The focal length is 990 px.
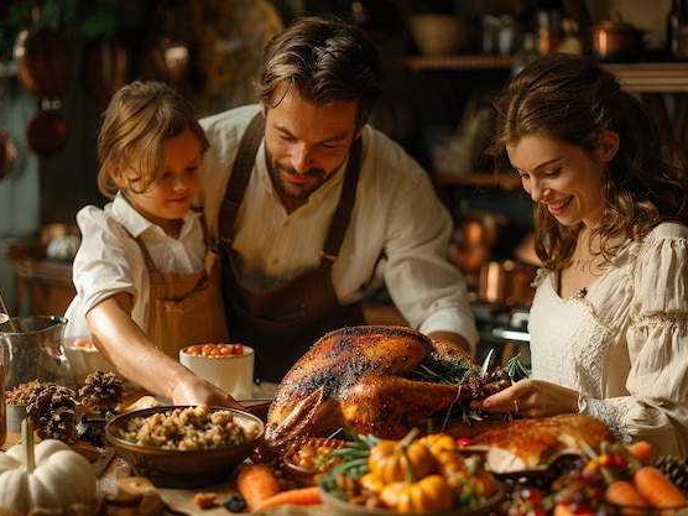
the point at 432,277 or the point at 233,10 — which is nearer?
the point at 432,277

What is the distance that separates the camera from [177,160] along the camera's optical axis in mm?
2637

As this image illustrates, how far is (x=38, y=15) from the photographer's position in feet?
15.4

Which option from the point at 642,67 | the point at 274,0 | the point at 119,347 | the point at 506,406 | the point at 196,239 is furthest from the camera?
the point at 274,0

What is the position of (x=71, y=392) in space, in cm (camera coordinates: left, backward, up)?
(59, -212, -29)

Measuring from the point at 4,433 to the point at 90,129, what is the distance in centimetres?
325

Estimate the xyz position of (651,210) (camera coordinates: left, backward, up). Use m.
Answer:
(-0.68, -2.17, 0.10)

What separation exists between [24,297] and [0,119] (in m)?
0.91

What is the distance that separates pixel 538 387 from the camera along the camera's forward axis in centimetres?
195

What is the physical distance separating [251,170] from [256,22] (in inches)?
79.1

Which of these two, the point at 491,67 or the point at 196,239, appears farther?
the point at 491,67

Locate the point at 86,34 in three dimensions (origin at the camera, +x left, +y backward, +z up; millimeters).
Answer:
(1275, -4884, 1107)

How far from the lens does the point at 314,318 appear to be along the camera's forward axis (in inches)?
119

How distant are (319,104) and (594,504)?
138 centimetres

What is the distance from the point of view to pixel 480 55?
16.0 feet

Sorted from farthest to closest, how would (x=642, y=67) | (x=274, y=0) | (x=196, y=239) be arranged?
(x=274, y=0) → (x=642, y=67) → (x=196, y=239)

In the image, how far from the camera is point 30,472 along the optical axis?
65.1 inches

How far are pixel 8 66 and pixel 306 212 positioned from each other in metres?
2.45

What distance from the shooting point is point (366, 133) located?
10.1 feet

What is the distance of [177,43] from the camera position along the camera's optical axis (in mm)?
4868

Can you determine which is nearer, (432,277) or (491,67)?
(432,277)

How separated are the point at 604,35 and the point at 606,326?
191 centimetres

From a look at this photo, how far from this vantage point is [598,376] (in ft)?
7.24
